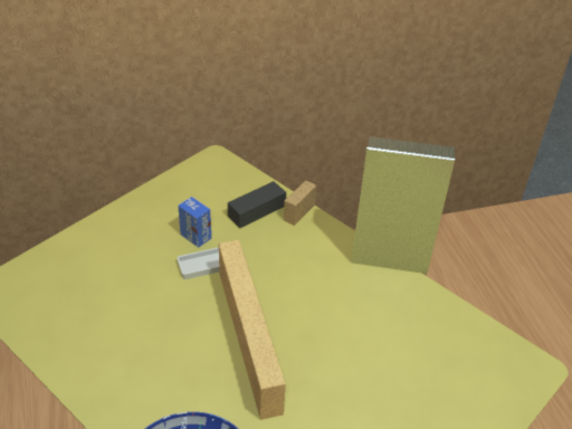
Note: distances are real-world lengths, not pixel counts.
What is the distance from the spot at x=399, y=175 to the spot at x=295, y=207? Around 7.3 inches
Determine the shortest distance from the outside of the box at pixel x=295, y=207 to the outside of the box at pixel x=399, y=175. Around 3.6 inches
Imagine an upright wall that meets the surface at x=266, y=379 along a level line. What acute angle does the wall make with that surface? Around 89°
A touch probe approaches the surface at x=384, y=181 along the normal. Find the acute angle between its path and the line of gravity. Around 90°
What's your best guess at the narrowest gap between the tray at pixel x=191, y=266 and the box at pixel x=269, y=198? Around 1.9 inches
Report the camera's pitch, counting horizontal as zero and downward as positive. Around 43°
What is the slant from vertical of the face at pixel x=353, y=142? Around 0°
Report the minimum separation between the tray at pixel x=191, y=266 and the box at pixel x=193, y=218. Around 0.6 inches
